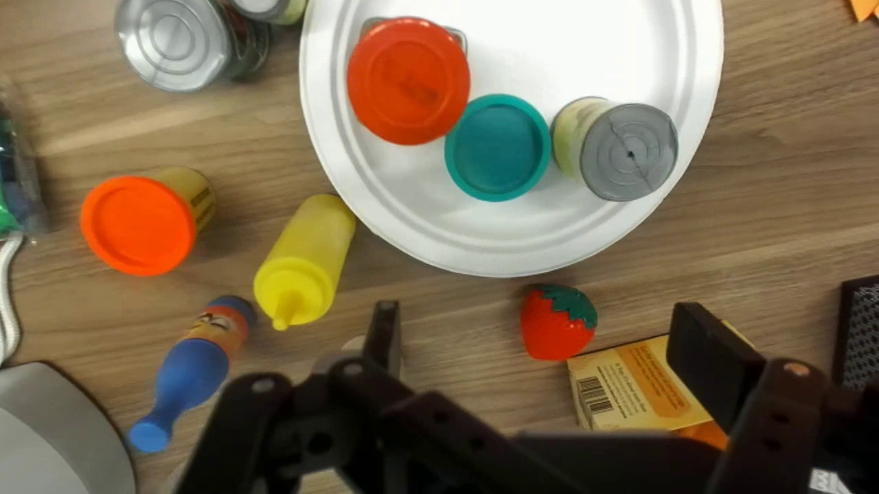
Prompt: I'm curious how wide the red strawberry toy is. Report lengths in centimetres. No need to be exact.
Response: 5 cm

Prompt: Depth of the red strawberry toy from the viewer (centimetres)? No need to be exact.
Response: 29 cm

